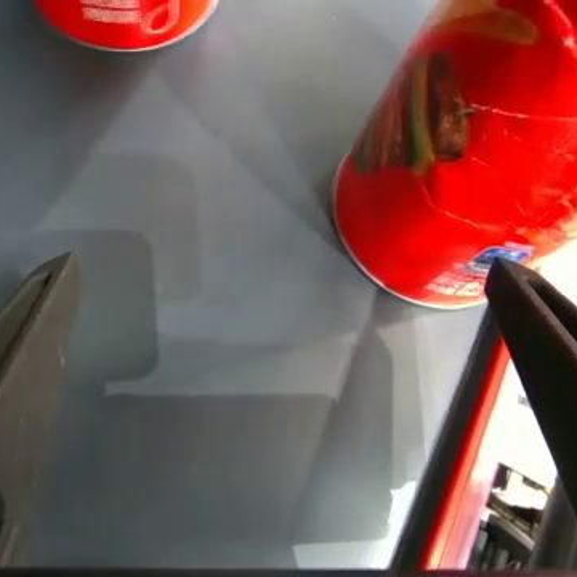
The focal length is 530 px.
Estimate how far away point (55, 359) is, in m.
0.112
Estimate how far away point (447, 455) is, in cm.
15.1
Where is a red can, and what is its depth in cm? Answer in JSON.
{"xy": [114, 24], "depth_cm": 15.8}
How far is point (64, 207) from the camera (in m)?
0.166
